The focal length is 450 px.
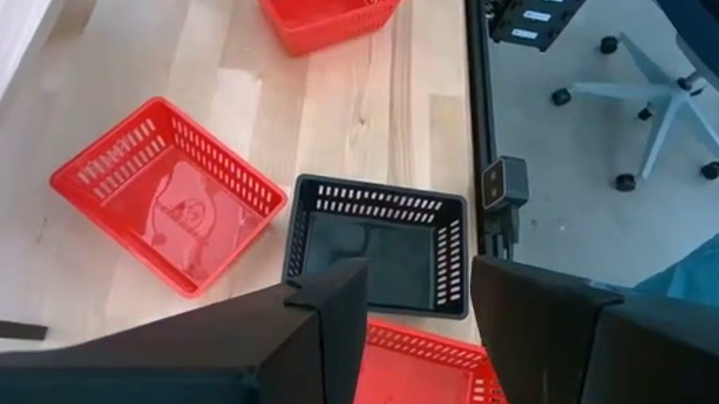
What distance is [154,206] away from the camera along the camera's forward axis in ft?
1.39

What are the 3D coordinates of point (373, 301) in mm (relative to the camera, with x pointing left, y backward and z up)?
(-13, -422, -95)

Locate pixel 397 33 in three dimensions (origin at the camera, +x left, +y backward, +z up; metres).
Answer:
(-0.049, -0.561, 0.213)

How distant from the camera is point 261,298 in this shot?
0.07 meters

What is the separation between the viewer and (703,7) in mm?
1339

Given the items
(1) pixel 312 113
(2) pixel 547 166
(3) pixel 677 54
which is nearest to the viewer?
(1) pixel 312 113

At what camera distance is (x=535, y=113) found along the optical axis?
159.3 centimetres

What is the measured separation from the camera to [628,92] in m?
1.59

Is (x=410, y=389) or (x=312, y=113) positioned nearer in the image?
(x=410, y=389)

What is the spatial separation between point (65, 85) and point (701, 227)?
1.83 m

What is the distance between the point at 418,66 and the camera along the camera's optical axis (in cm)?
54.5

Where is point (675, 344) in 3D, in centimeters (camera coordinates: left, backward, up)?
(-3.5, -4.8, -1.6)

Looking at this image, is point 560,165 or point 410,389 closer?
point 410,389

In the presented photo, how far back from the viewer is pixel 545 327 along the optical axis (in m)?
0.07

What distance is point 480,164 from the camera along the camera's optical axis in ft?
1.64

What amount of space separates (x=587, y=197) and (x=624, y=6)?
1040 mm

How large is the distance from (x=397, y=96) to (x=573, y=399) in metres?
0.48

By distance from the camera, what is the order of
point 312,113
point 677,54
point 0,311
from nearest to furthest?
point 0,311 < point 312,113 < point 677,54

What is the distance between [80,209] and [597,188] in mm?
1541

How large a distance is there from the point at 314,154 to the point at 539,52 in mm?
1543

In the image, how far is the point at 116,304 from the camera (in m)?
0.39

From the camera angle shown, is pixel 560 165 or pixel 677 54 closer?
pixel 560 165

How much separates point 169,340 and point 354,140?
448mm
